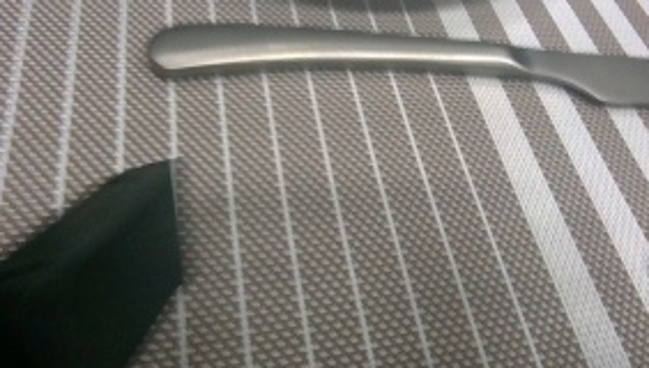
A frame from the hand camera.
**Distance of the knife at x=443, y=65 relative to the surface at x=275, y=31?
1) 5.4 cm 2) 10.7 cm**
1

**Tell me the distance from the camera to the knife at x=443, y=65.
1) 15.6 cm 2) 7.1 cm**
1

**Camera-to-surface at x=521, y=21 range?
1) 27.0 cm 2) 17.4 cm**
2

